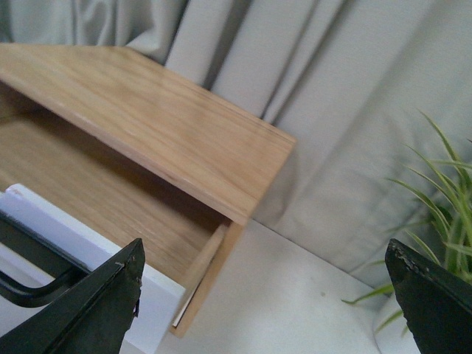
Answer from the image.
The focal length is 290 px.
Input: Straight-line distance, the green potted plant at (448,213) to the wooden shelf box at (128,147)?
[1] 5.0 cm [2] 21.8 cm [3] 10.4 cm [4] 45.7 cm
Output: [4]
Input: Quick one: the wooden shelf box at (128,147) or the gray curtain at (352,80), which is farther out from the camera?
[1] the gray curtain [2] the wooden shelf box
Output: [1]
